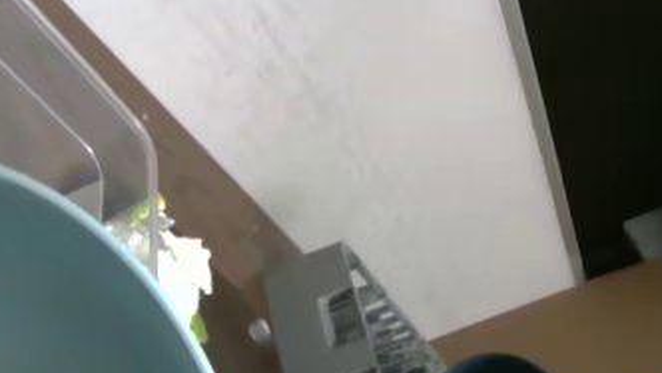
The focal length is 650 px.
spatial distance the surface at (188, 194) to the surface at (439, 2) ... 31.9 cm
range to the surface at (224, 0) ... 62.1 cm
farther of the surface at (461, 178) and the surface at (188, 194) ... the surface at (461, 178)
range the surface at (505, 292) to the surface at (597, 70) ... 44.8 cm
